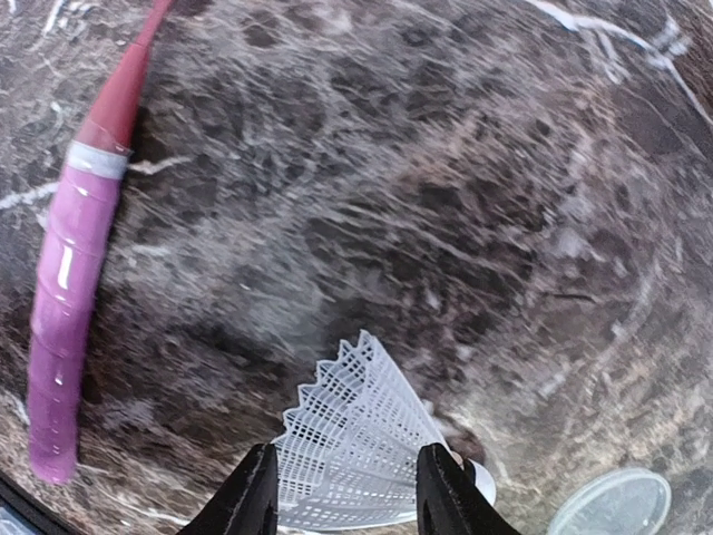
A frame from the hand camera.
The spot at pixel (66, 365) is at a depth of 12.9 centimeters.
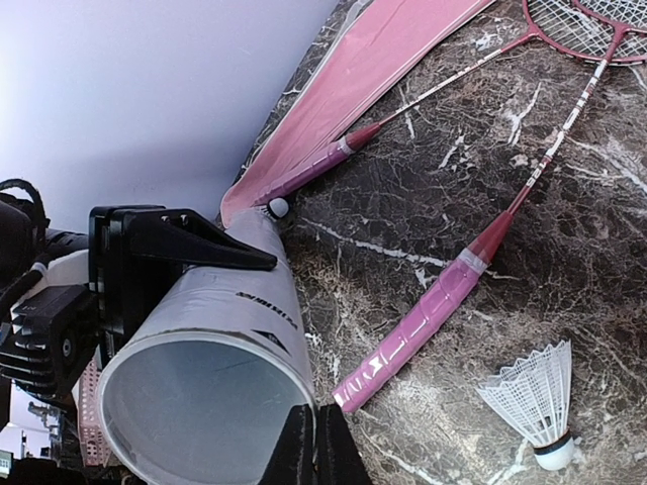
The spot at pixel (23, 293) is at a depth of 10.7 centimeters.
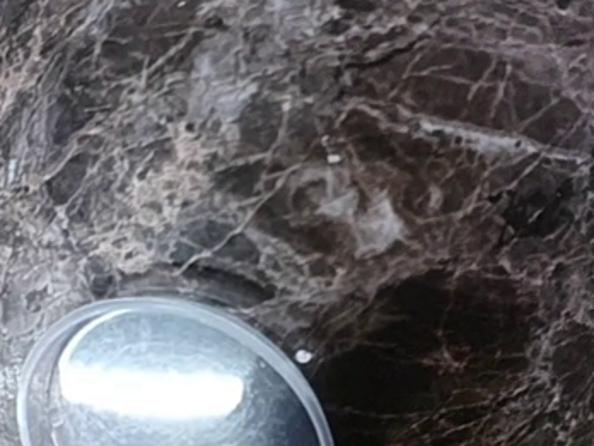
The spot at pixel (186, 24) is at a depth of 9.8 centimeters.
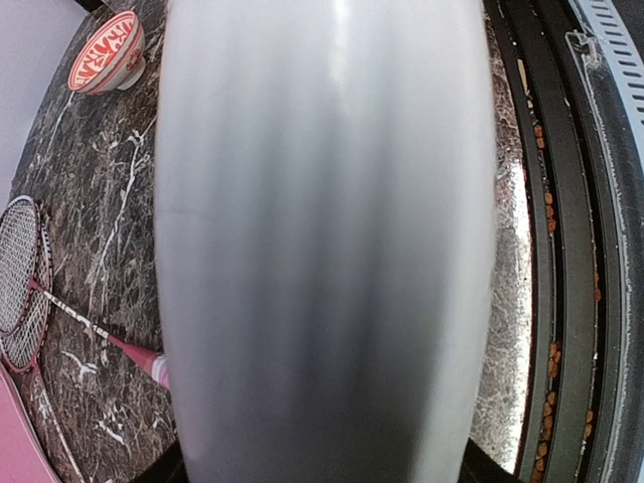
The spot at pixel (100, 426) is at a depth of 25.1 centimeters.
